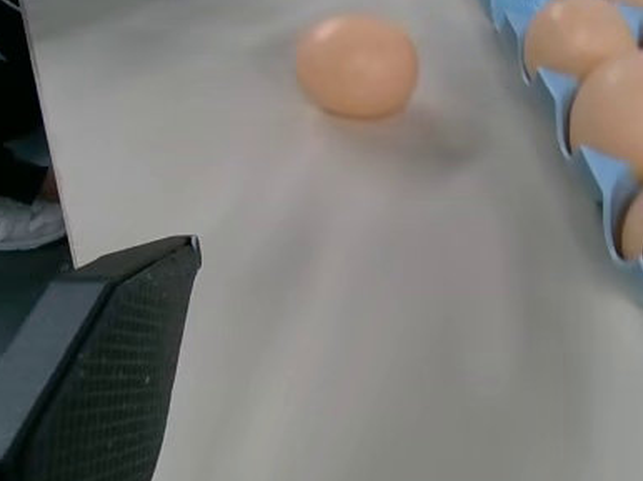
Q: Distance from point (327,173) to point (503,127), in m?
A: About 0.083 m
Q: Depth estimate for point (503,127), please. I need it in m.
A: About 0.280 m
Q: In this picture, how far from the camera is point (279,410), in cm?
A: About 18.5 cm
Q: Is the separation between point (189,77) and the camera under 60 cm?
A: Yes
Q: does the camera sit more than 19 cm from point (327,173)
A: Yes
